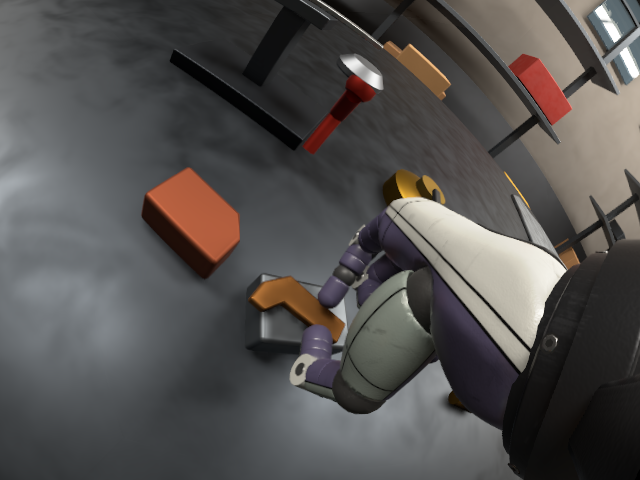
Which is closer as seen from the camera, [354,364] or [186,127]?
[354,364]

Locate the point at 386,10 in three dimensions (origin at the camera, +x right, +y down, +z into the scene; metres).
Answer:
(0.643, -2.219, 2.160)

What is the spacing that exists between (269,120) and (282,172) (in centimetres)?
6.0

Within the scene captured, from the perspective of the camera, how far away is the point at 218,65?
0.265 meters

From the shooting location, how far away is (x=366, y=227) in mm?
155

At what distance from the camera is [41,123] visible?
134 millimetres

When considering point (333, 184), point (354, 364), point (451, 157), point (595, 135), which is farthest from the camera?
point (595, 135)

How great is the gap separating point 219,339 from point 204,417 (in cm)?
4.6

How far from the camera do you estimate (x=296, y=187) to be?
26.2 cm

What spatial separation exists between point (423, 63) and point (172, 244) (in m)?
1.814

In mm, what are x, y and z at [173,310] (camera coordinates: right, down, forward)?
(-82, 40, 147)

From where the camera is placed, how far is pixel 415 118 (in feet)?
2.254

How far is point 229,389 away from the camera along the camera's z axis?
0.142 meters

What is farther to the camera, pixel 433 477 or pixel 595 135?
pixel 595 135

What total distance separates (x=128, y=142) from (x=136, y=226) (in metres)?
0.075

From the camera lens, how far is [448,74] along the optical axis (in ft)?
7.897

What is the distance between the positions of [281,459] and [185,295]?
0.366 feet

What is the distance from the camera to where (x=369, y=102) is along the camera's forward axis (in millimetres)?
527

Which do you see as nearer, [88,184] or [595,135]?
[88,184]

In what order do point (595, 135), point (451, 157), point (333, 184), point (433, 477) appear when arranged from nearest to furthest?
point (433, 477) < point (333, 184) < point (451, 157) < point (595, 135)

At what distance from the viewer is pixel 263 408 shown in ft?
0.481

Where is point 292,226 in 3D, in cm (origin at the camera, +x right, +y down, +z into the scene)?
(-2.2, -1.1, 23.5)

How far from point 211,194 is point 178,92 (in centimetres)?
14.9
